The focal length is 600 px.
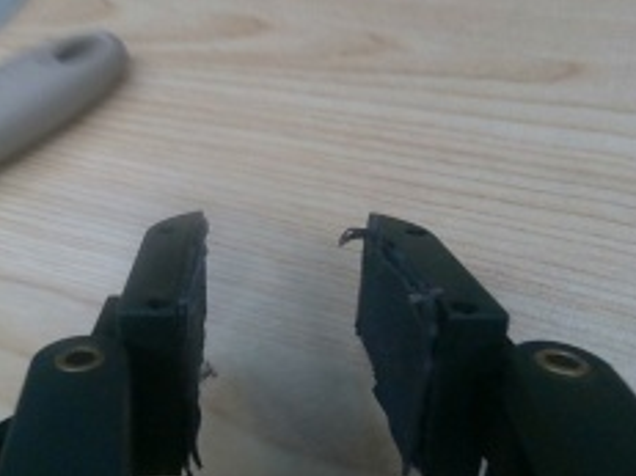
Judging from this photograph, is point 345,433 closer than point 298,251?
Yes

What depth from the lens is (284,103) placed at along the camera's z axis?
15.7cm

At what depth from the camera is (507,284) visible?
0.130 m

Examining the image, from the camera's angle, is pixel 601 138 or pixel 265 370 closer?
pixel 265 370

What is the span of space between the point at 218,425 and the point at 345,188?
0.061 metres

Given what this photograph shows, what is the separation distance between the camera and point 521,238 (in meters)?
0.137

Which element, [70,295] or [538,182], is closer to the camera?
[70,295]

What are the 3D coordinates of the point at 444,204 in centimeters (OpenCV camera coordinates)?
(2.8, -0.7, 14.1)

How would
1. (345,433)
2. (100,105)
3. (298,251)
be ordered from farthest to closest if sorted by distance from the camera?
1. (100,105)
2. (298,251)
3. (345,433)

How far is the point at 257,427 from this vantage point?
0.111m

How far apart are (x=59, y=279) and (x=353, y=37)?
104 mm

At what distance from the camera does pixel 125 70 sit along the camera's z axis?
16.3 cm

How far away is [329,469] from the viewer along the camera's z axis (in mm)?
108

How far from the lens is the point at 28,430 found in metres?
0.057

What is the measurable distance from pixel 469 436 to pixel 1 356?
0.092 metres

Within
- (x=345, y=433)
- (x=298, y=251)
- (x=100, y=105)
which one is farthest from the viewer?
(x=100, y=105)

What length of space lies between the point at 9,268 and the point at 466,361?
0.102 meters

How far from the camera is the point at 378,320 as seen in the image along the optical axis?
9.1 cm

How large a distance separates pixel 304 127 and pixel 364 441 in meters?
0.078

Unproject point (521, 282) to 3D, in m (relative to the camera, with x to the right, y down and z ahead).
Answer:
(0.041, 0.009, 0.131)

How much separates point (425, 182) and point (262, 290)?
46 mm

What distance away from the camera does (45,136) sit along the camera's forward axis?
5.85 inches

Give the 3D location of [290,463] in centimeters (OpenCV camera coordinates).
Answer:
(-0.5, 4.1, 10.8)
